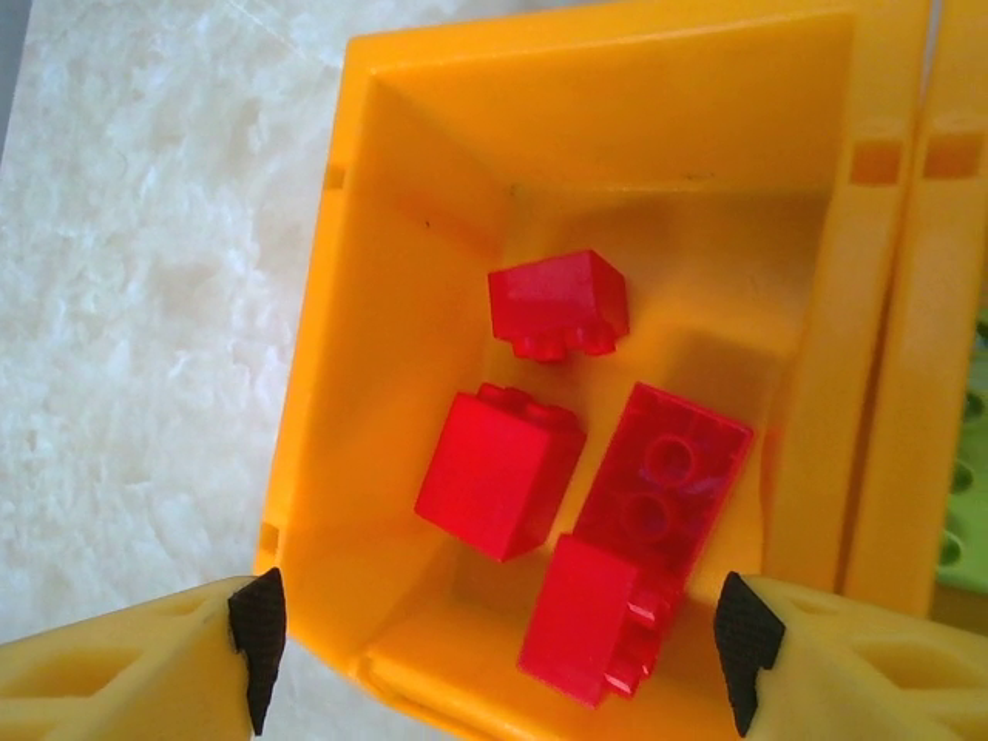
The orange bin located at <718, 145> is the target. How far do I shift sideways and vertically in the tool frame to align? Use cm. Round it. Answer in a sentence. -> It's 5 centimetres to the right and 6 centimetres up in the gripper's frame.
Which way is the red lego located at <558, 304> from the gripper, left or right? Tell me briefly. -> Hmm, right.
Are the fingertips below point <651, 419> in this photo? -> Yes.
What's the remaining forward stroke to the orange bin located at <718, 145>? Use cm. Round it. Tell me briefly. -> About 9 centimetres, forward only.
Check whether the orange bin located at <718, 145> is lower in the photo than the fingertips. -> No.
